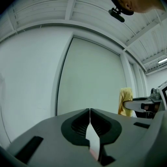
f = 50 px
<question>If you measured from the camera, would the point at (x=65, y=78) or the cloth at (x=125, y=94) be closer?</question>
<answer>the cloth at (x=125, y=94)</answer>
<question>Now find how far the cloth at (x=125, y=94) is from the point at (x=65, y=94).</question>
<answer>0.682 m</answer>
<question>What's the depth to the point at (x=87, y=74)?</question>
<answer>0.841 m</answer>
<question>Measure the point at (x=99, y=73) to the point at (x=65, y=78), straight line.</question>
<answer>0.615 m</answer>
<question>Taking the point at (x=65, y=94) as the reference, how far behind it is the point at (x=99, y=73) in depth?</question>
<answer>0.234 m</answer>
<question>What's the length of the vector from the point at (x=91, y=51) to the point at (x=87, y=74)?</question>
<answer>0.604 m</answer>
<question>what is distance of the point at (x=66, y=71) to the camera</question>
<answer>0.763 m</answer>
<question>In this picture, how far from the camera is the point at (x=91, y=51)?</question>
<answer>1.009 m</answer>
